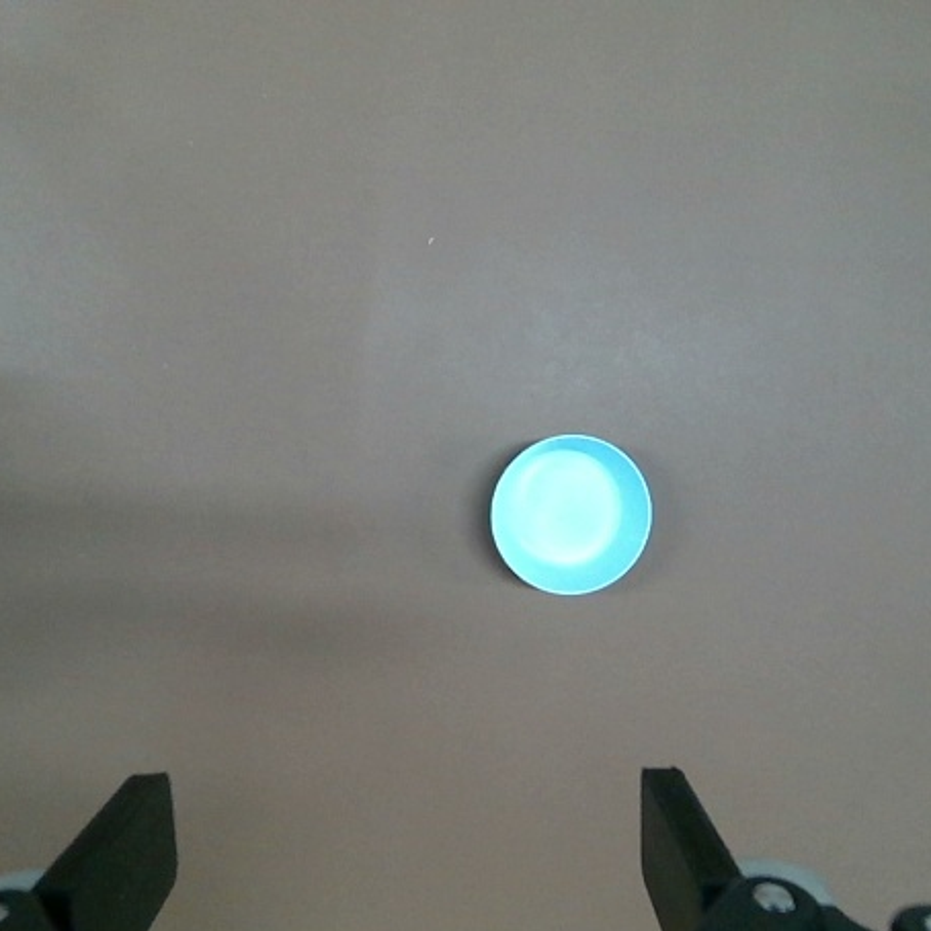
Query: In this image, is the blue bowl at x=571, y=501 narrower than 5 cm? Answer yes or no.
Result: No
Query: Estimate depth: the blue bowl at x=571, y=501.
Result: Close to 24.7 in.
